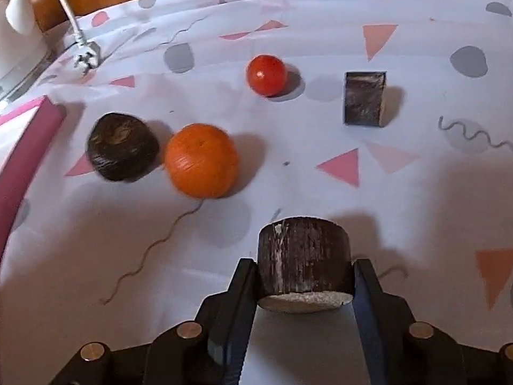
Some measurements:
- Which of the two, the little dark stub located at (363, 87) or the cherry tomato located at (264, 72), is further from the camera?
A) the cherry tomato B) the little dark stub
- A) the cherry tomato
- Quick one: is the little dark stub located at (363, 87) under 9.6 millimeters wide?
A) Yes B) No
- B) No
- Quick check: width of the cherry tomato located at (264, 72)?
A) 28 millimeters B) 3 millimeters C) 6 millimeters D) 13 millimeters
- A) 28 millimeters
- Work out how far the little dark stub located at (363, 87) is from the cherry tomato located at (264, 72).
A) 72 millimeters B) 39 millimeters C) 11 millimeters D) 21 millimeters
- A) 72 millimeters
